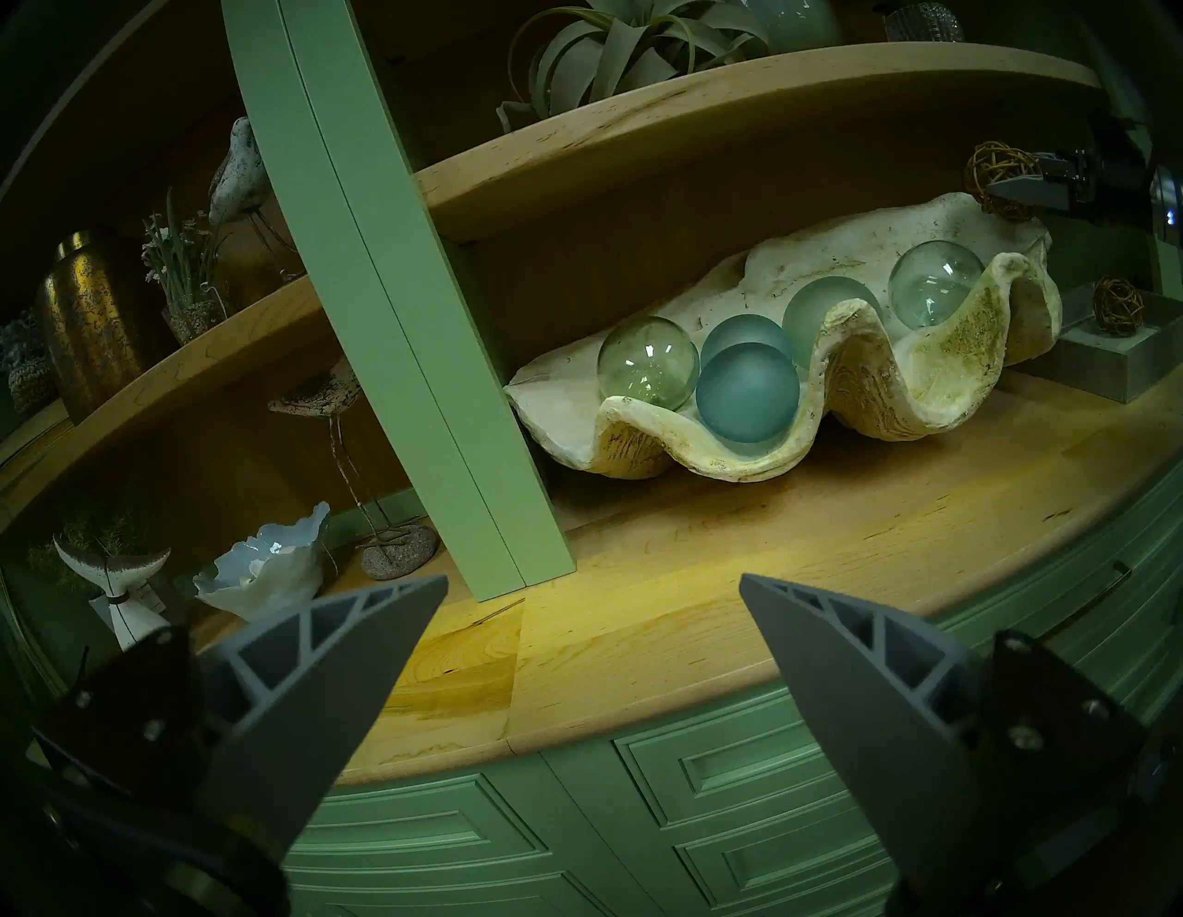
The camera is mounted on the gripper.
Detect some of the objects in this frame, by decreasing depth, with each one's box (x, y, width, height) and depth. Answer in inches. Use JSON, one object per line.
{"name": "shorebird figurine", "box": [268, 357, 171, 223], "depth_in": 20.8}
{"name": "white ruffled bowl", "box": [193, 501, 136, 120], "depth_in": 18.7}
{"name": "glass ball", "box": [701, 313, 92, 55], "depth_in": 17.3}
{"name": "glass ball", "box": [597, 316, 103, 94], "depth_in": 17.0}
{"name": "glass ball", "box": [782, 275, 101, 95], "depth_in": 15.8}
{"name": "small potted plant", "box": [142, 189, 86, 156], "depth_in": 15.6}
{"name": "shorebird figurine", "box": [208, 116, 89, 166], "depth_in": 14.8}
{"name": "glass ball", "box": [889, 240, 95, 90], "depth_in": 14.6}
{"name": "glass ball", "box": [696, 342, 104, 101], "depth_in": 14.3}
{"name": "green air plant", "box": [498, 0, 269, 133], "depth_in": 12.5}
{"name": "giant clam shell", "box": [505, 194, 556, 288], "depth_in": 11.3}

